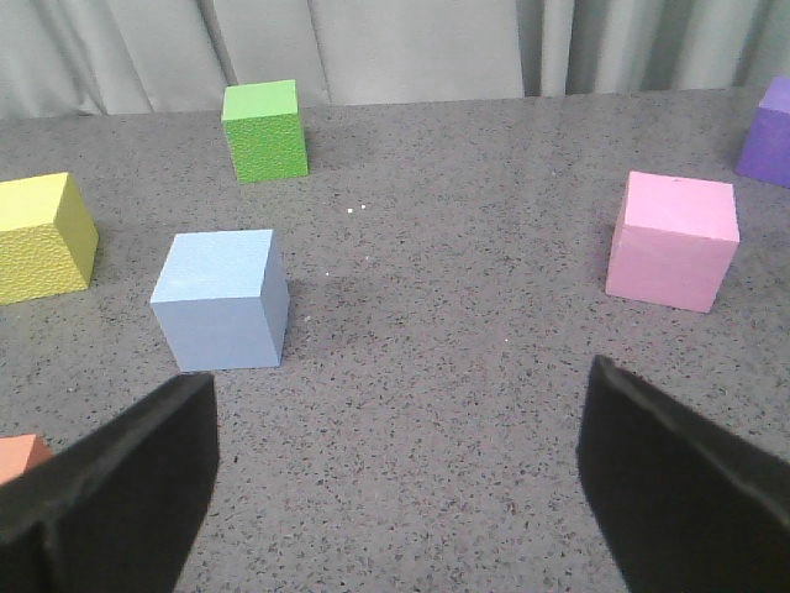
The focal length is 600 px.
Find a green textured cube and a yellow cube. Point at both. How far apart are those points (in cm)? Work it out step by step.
Green textured cube: pixel (262, 120), depth ≈ 49.0 cm
Yellow cube: pixel (47, 229), depth ≈ 39.6 cm
Offset in the image plane ≈ 15.1 cm
Depth offset = 49.0 - 39.6 = 9.4 cm
Distance = √(offset in the image plane² + depth offset²) = √(15.1² + 9.4²) = 17.8 cm
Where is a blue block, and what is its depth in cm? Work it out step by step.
Location: (220, 293)
Edge pixels: (216, 233), (223, 368)
Size in the image = √((223 - 216)² + (368 - 233)²) = 135 px
Real size ≈ 8.2 cm
Depth = focal length × real size / size in the image = 600 × 8.2 / 135 = 36.4 cm
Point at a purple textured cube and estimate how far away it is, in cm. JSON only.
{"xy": [767, 148], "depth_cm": 47.2}
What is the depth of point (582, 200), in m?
0.48
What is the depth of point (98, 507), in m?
0.07
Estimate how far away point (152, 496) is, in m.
0.08
